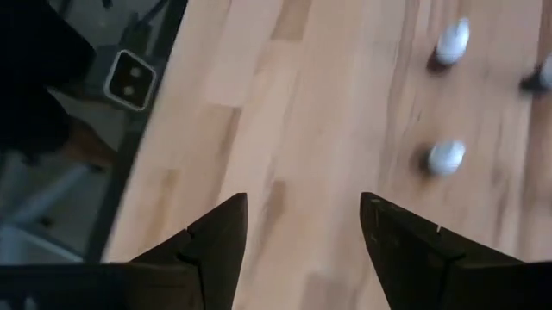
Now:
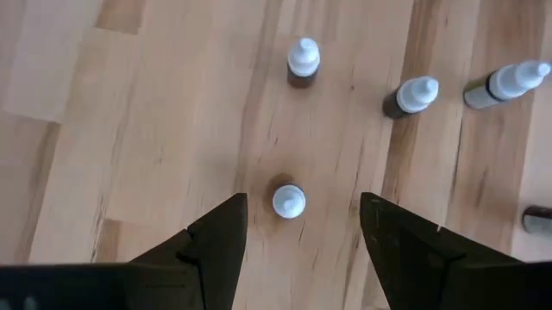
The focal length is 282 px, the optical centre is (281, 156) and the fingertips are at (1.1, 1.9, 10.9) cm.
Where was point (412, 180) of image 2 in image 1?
out of view
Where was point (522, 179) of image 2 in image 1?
out of view
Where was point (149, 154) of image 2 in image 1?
[310, 130]
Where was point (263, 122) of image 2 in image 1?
[406, 102]
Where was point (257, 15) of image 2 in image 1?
[397, 18]
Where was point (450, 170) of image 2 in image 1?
out of view
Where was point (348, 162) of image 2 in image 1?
[488, 134]
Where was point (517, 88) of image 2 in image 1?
out of view
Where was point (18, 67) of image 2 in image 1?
[214, 71]
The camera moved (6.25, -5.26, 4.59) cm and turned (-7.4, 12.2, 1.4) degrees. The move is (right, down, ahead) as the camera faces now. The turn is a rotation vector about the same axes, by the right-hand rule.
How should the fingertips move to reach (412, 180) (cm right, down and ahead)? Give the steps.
In image 1: out of view, so can't triangulate
Depth ≈ 18.5 cm
Right of the camera = (x − centre x) × depth / focal length = (412 − 281) × 18.5 / 282 = 8.6 cm
Down from the camera = (y − centre y) × depth / focal length = (180 − 156) × 18.5 / 282 = 1.6 cm
From the fingertips = (right, down, depth) − fingertips = (8.6, 1.6, 18.5) − (1.1, 1.9, 10.9) = (7.5, -0.3, 7.6) cm
Would closing now pinch that exact spot? no
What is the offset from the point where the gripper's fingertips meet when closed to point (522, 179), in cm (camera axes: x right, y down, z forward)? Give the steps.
In image 1: out of view, so can't triangulate
Depth ≈ 18.3 cm
Right of the camera ≈ 15.8 cm
Down from the camera ≈ 1.5 cm
From the fingertips = (right, down, depth) − fingertips = (15.8, 1.5, 18.3) − (1.1, 1.9, 10.9) = (14.7, -0.4, 7.4) cm
Would closing now pinch that exact spot? no
